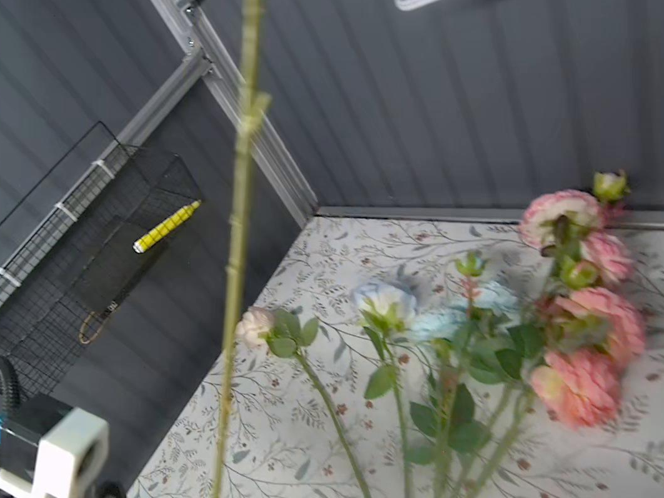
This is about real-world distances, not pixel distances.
The spot at (308,463) and the spot at (322,212) are 529 mm apart.
The spot at (273,219) and the spot at (525,482) are 624 mm apart.
The spot at (287,249) and the spot at (446,484) are 580 mm apart.
The distance from the camera to the spot at (273,219) is 924 mm.
